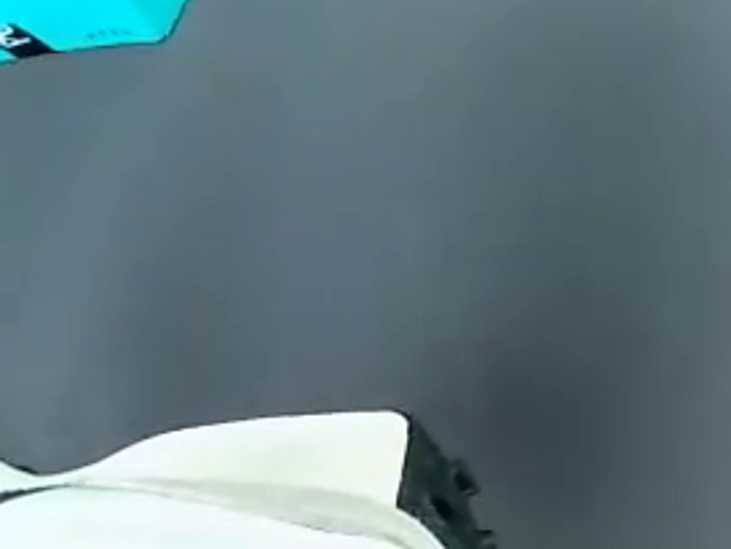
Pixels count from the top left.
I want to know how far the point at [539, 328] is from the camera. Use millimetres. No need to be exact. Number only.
350

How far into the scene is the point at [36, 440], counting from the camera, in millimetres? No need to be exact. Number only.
394

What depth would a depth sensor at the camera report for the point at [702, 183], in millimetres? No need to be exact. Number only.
349

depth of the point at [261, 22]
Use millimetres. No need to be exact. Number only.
420

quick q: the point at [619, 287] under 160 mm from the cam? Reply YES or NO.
NO

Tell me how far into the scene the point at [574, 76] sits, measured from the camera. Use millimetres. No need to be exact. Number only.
376

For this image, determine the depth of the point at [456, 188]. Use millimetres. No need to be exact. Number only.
373

